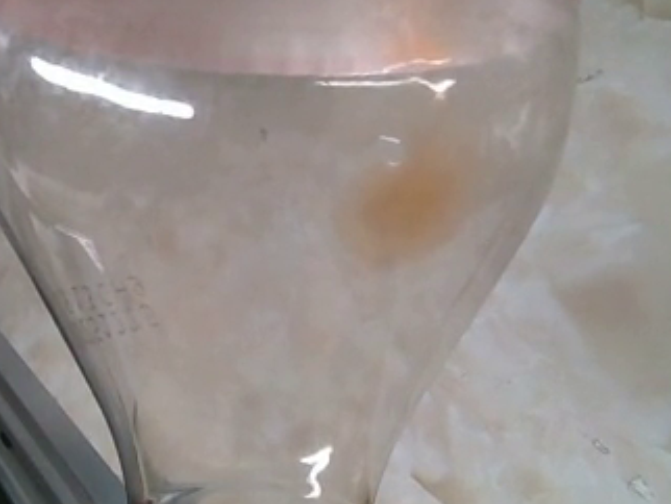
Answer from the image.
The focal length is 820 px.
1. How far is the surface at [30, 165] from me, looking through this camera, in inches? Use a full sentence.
The distance between the camera and the surface at [30, 165] comes out to 2.8 in.
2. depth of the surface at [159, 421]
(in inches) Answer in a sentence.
The estimated depth of the surface at [159, 421] from the camera is 3.0 in.
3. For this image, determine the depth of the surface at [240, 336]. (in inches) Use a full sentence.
The distance between the camera and the surface at [240, 336] comes out to 2.9 in.
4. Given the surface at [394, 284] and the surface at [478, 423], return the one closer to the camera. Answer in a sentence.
In the depth comparison of the surface at [394, 284] and the surface at [478, 423], the closer one is the surface at [394, 284].
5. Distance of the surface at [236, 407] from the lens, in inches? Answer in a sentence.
Measured from the camera, the surface at [236, 407] is 3.0 in away.
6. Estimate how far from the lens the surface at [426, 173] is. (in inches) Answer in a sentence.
The distance from the camera to the surface at [426, 173] is 3.0 in.
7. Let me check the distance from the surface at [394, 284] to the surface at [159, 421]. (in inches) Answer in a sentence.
Measured point to point, the surface at [394, 284] and the surface at [159, 421] are 1.0 in apart.
